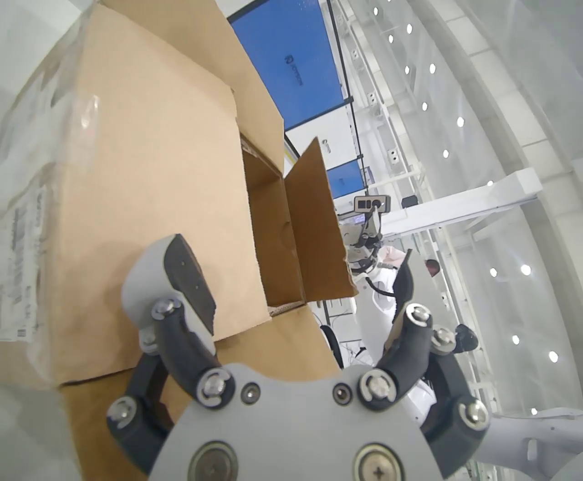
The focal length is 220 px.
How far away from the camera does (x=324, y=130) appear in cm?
326.1

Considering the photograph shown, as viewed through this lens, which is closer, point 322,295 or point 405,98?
point 322,295

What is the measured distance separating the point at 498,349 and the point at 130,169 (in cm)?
887.9

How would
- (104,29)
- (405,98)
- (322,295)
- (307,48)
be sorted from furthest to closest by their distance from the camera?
(405,98) > (307,48) > (322,295) > (104,29)

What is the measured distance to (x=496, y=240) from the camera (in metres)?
6.474

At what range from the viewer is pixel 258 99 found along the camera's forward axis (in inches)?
13.29

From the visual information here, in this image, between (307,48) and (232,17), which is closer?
(232,17)

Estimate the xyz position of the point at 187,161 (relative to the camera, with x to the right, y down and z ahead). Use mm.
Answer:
(-88, -63, 171)

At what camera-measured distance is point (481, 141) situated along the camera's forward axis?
611.2 cm

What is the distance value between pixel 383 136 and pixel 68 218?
8.694 meters

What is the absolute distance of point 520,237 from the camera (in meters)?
5.873

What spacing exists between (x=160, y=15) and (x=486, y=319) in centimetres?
877.4

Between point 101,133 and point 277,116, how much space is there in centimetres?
33.7

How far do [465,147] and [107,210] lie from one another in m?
8.617

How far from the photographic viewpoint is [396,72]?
7335 millimetres

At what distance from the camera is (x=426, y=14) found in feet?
20.917

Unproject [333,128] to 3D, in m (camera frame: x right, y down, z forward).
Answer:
(0.529, -1.679, 3.234)

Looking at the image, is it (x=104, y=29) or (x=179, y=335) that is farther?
(x=104, y=29)

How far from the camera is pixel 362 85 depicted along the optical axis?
7.332m

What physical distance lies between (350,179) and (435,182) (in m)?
4.241

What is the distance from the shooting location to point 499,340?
5.991 metres

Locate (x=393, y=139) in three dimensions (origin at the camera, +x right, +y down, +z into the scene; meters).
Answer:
(3.267, -3.452, 7.373)

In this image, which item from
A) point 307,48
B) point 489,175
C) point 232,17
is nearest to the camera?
point 232,17
